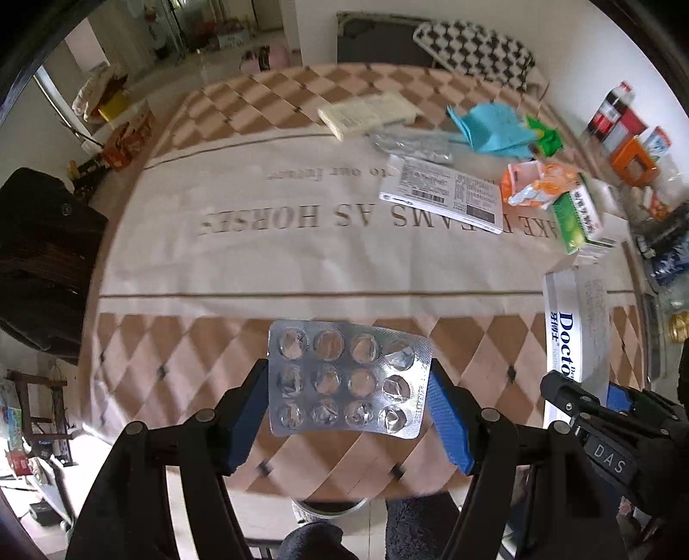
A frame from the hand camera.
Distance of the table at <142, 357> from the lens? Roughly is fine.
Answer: ~23 cm
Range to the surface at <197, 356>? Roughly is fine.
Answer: ~23 cm
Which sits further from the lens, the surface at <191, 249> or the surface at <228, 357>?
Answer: The surface at <191, 249>
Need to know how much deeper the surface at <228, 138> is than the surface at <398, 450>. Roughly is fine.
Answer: ~12 cm
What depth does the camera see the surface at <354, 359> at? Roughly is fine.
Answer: ~11 cm
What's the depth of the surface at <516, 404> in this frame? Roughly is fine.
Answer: ~22 cm
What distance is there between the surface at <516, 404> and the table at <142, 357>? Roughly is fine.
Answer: ~41 cm
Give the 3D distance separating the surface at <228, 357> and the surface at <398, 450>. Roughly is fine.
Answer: ~18 cm
